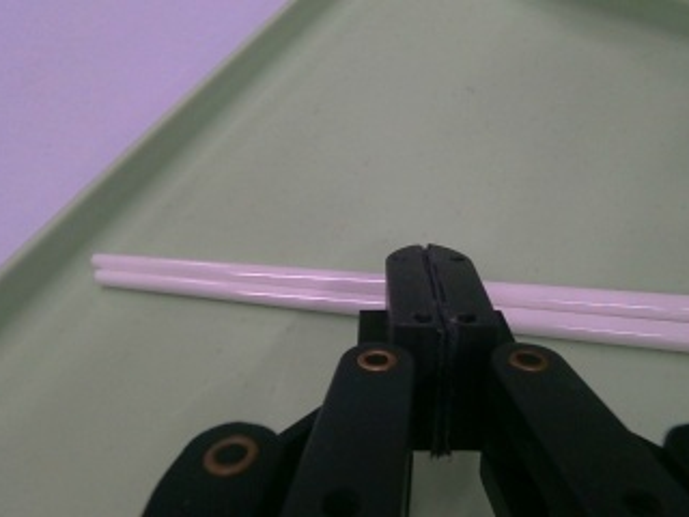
Check whether the distance from the camera to the chopsticks at pixel (244, 283) exceeds 7 centimeters. Reply YES or NO.
Answer: YES
What margin of depth does the spot at pixel (7, 42) have over the spot at pixel (39, 227)? Reply in plain English.
Answer: The spot at pixel (7, 42) is 4.0 centimeters farther back.
Which object lies further away from the lens, the spot at pixel (560, 278) or the spot at pixel (408, 270)? Reply in plain English.
Answer: The more distant is the spot at pixel (560, 278).
depth from camera for the spot at pixel (156, 444)
Reply in plain English.
Answer: It's roughly 10.7 centimeters from the lens.
Calculate the distance from the spot at pixel (39, 227) to the chopsticks at pixel (244, 283). Reply in plain English.
Answer: 6.5 centimeters
